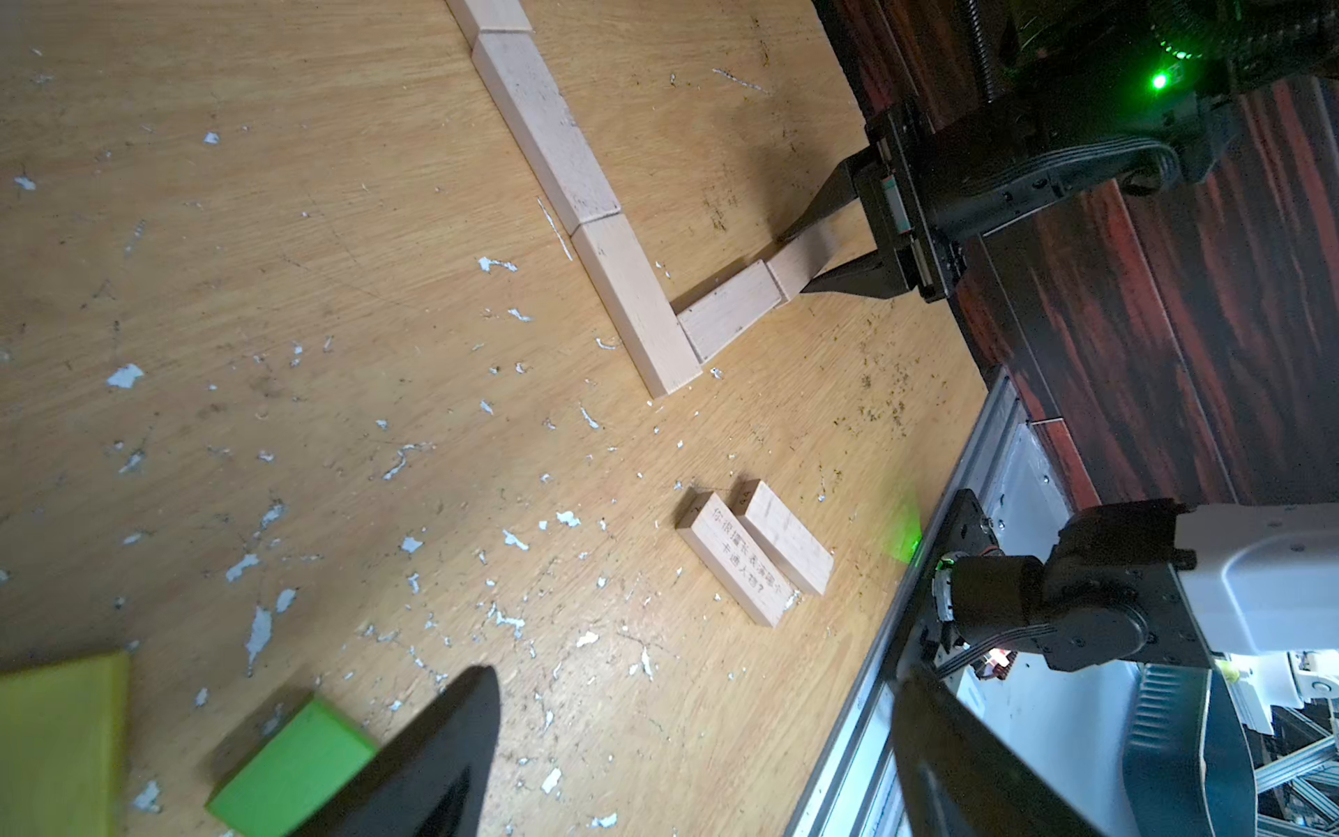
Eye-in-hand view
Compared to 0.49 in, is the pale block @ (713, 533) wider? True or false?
True.
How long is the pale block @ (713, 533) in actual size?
Approximately 3.1 in.
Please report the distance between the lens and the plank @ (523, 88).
Approximately 8.8 in.
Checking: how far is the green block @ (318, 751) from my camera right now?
Approximately 5.4 in.
